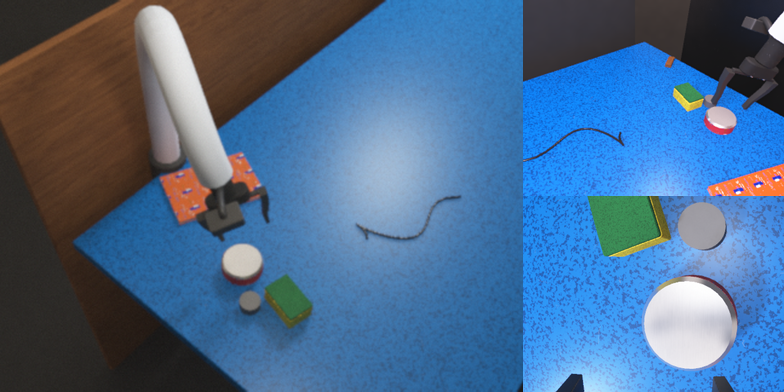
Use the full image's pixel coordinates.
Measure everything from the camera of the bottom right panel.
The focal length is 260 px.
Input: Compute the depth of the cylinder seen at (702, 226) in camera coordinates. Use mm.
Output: roughly 220 mm
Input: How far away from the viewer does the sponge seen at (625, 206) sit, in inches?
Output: roughly 8.7 in
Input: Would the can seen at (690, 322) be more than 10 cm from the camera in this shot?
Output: yes
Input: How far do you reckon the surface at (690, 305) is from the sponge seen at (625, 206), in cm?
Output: roughly 10.2 cm
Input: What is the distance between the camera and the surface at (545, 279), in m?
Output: roughly 0.307 m
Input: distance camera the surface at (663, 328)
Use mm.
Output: roughly 228 mm
